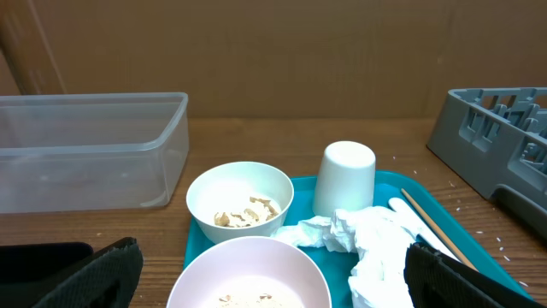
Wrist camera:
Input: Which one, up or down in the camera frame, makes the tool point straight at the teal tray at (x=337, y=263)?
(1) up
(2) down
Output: 2
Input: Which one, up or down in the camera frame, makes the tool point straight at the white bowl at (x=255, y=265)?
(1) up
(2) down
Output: 2
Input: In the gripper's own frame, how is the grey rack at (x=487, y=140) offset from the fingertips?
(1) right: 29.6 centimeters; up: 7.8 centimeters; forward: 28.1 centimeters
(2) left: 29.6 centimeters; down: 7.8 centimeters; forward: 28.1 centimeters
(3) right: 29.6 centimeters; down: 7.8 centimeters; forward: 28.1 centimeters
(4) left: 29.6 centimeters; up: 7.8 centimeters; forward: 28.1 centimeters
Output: 3
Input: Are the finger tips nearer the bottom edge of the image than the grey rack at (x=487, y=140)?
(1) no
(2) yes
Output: 2
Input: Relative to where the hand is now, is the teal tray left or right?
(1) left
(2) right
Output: 2
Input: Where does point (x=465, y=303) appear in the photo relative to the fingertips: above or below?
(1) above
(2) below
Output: 2
